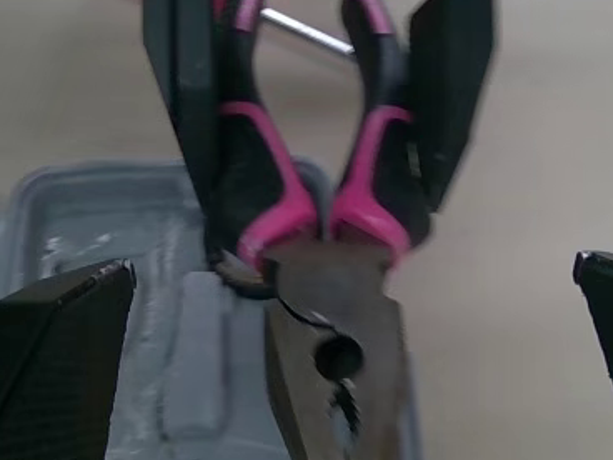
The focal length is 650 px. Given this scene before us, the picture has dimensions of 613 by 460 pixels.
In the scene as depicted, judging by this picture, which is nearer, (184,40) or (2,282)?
(184,40)

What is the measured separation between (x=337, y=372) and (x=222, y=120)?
6.5 cm

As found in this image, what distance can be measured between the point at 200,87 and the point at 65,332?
0.078m

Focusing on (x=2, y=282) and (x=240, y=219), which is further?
(x=2, y=282)

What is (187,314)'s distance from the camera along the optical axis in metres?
0.223

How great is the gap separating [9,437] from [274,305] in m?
0.068

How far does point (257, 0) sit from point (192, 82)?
0.158ft

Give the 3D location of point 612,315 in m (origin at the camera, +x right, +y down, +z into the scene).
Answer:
(0.044, 0.012, 0.094)

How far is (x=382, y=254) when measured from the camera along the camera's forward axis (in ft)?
0.443

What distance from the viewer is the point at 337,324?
124mm

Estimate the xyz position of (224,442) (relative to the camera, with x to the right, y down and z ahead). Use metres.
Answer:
(-0.028, 0.070, 0.217)

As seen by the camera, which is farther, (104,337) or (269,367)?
(269,367)

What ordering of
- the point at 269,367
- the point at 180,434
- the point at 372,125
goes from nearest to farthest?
the point at 269,367 < the point at 372,125 < the point at 180,434

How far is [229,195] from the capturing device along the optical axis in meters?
0.140

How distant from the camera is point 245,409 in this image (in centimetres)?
22.1

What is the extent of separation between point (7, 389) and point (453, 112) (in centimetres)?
11.1

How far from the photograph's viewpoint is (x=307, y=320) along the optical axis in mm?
123

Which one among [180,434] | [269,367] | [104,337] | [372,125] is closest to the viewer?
[104,337]

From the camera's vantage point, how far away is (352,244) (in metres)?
0.135

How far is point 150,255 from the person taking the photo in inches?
9.53

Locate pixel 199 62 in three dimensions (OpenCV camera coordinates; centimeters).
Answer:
(-2.3, -3.6, 14.0)

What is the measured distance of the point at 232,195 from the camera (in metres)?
0.140
